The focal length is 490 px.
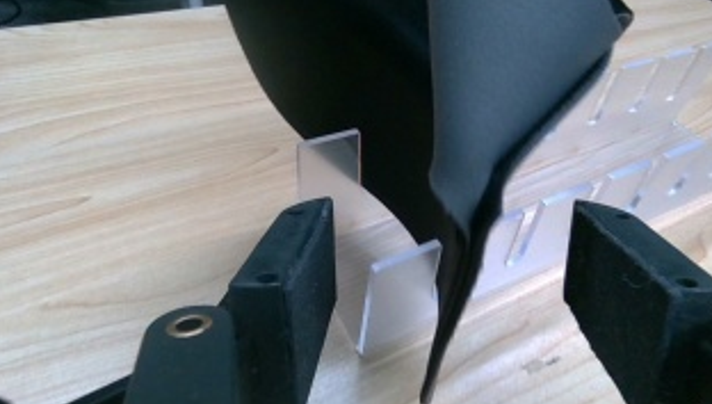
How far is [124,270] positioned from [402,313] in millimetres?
129

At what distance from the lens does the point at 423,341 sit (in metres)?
0.22

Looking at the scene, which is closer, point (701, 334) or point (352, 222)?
point (701, 334)

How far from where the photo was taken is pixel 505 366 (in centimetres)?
21.1

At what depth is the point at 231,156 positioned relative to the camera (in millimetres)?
289

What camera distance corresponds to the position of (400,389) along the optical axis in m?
0.20

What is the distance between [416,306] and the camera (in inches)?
7.90

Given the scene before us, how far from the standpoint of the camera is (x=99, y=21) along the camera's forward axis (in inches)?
14.59

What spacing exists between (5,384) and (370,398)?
0.452ft

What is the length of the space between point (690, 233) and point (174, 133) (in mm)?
310

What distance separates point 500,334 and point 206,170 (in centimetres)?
17.8

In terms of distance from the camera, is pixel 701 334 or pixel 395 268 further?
pixel 395 268

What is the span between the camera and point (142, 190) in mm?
267

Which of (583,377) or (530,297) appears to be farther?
(530,297)

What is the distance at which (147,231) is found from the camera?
249 mm

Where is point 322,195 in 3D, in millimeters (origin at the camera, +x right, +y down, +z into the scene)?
(-14, -3, 224)

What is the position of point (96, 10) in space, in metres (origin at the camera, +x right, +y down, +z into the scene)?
(-0.782, -0.583, 1.588)
